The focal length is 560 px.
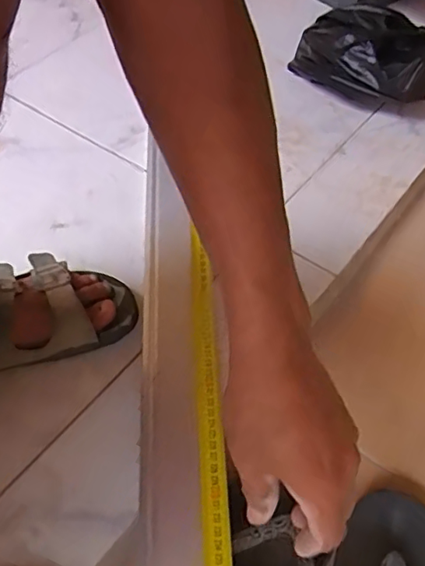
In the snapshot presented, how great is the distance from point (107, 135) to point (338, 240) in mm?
364

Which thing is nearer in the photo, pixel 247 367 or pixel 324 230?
pixel 247 367

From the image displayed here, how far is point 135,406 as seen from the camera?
21.46 inches

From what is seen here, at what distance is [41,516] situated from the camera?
49.2 cm

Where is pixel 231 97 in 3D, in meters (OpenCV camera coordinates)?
(0.009, -0.086, 0.259)

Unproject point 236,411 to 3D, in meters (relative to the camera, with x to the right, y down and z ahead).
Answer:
(0.013, 0.072, 0.311)

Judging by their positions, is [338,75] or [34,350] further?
[338,75]

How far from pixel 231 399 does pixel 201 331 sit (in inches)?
9.57

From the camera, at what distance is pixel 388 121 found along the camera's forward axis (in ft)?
2.496

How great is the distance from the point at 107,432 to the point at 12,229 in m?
0.293

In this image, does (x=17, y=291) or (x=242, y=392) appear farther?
(x=17, y=291)

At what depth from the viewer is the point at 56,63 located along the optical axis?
83.2cm

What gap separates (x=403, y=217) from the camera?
70.2 cm

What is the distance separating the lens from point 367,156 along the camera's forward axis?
732mm

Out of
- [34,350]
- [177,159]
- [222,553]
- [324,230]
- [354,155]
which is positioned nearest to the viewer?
[177,159]

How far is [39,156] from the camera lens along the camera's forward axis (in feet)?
2.471

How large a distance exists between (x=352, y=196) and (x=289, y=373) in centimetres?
42.6

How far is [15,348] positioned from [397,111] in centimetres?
57.0

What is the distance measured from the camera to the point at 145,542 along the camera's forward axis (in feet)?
1.562

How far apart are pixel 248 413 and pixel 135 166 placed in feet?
1.675

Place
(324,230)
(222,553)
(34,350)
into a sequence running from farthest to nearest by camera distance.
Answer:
(324,230) > (34,350) > (222,553)

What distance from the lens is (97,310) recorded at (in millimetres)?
585

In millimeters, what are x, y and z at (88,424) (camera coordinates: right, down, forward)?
(-118, 135, 542)
